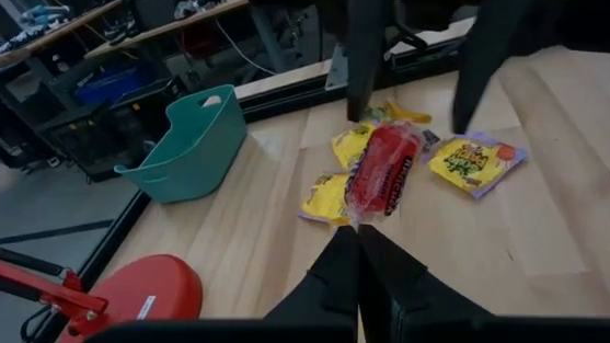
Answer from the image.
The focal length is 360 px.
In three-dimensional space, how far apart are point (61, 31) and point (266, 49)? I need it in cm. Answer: 164.1 cm
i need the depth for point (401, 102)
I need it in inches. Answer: 20.3 in
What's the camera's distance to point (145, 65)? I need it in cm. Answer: 304.1 cm
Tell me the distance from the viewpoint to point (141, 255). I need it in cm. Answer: 46.1 cm
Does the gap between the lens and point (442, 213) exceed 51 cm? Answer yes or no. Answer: No
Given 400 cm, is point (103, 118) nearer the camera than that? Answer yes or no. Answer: Yes
